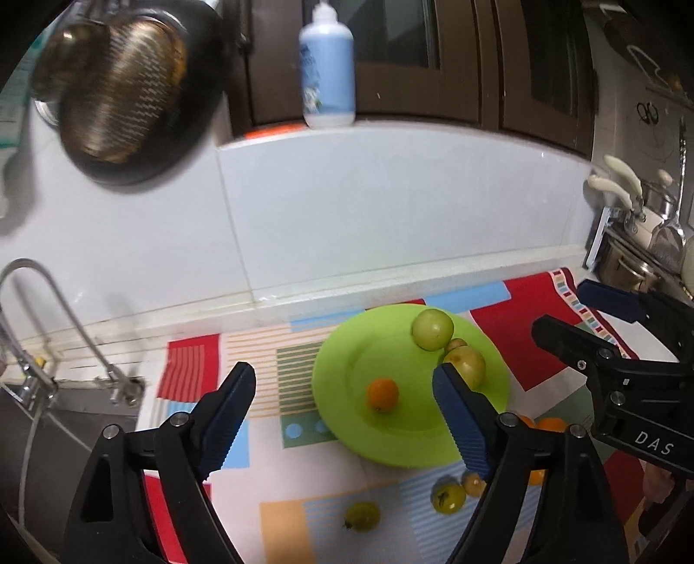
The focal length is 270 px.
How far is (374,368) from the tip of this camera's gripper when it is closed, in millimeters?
175

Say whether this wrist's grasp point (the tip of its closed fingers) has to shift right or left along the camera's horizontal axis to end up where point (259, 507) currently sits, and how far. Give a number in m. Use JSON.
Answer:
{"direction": "left", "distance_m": 0.076}

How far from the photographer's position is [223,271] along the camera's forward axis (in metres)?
0.311

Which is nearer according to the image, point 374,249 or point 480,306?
point 374,249

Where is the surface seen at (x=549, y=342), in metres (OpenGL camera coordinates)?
(0.102, -0.024, -0.102)

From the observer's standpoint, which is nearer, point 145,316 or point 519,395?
point 519,395

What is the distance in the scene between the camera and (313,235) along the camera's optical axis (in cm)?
31.0

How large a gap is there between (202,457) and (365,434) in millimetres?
192

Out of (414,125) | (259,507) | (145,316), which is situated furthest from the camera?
(145,316)

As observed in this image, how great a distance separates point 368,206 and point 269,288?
0.538 feet

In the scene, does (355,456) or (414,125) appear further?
(414,125)

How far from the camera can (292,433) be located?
23.9 cm

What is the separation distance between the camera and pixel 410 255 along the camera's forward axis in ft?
1.171

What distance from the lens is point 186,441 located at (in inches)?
2.47

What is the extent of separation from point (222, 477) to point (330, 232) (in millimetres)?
296

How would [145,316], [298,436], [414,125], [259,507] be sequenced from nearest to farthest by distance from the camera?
[259,507] < [298,436] < [414,125] < [145,316]

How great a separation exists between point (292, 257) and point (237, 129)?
18.3 centimetres

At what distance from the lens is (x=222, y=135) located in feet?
0.772

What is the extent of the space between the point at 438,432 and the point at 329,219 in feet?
0.851

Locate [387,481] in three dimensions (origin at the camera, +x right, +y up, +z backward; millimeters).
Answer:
(39, -168, -195)

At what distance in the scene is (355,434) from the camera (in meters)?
0.222

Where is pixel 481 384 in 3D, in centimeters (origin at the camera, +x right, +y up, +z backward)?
(14.9, -9.7, -25.0)

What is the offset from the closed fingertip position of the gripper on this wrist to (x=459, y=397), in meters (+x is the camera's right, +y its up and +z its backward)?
(0.042, -0.003, 0.045)

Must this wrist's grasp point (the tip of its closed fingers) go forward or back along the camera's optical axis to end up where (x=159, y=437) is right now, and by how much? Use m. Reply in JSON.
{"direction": "back", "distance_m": 0.073}

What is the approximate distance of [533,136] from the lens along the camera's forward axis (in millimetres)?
331

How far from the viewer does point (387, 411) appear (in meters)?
0.241

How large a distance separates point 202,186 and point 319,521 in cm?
34.6
